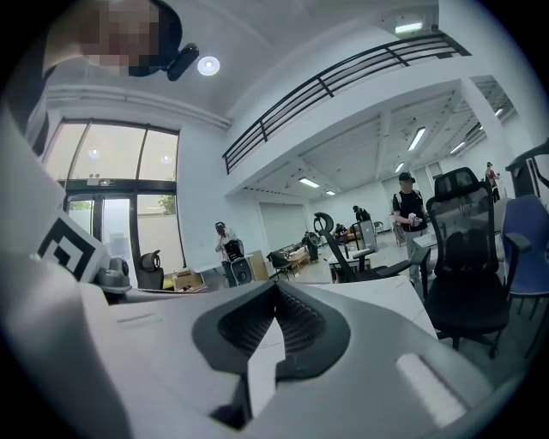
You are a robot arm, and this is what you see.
Roughly how far is pixel column 238, row 159 from pixel column 390, row 178 in the actual scene?
=> Around 17.9 feet
i need the depth for pixel column 356, row 255
=> Around 3.8 feet
How much distance separates the camera from pixel column 304, row 131?
=> Around 5.8 feet
Could you work out the distance between pixel column 304, row 131 and pixel column 356, row 255?
=> Around 6.1 feet
how far away is pixel column 310, row 267 from the camera in this shot
=> Around 11.9 feet
What is the Euclidean distance between pixel column 262, row 261 and pixel column 310, row 131?
=> Around 10.7 feet
I need the depth offset of pixel column 262, row 261 relative to pixel column 238, row 159, please.
=> Around 1.7 feet
Estimate depth: pixel column 390, row 178.
=> Around 12.9 feet
